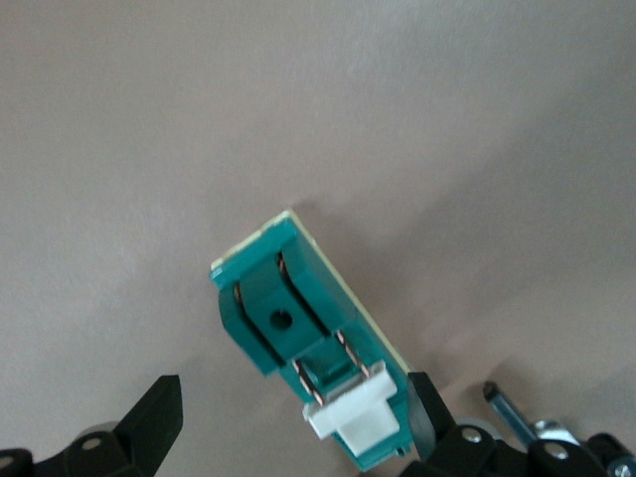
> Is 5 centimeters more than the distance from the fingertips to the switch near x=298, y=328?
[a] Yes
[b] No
a
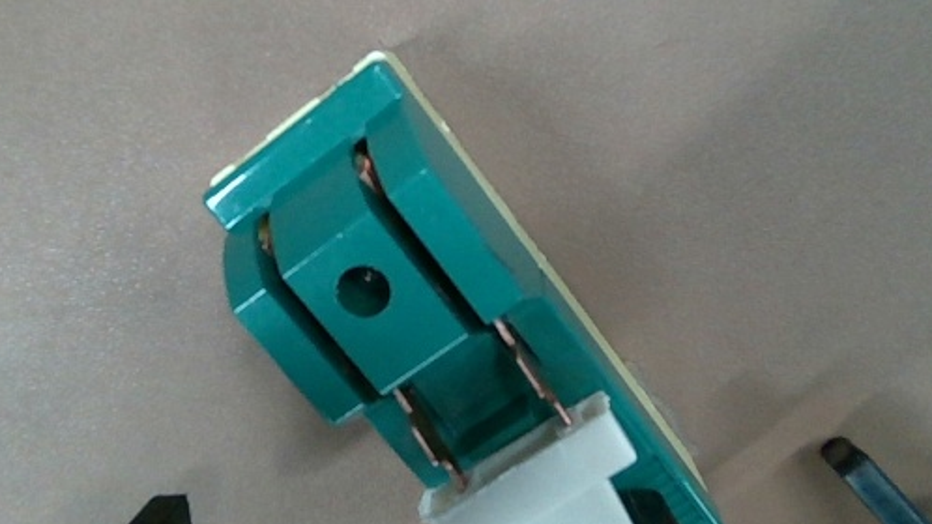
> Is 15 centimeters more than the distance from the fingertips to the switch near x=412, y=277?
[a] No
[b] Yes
b
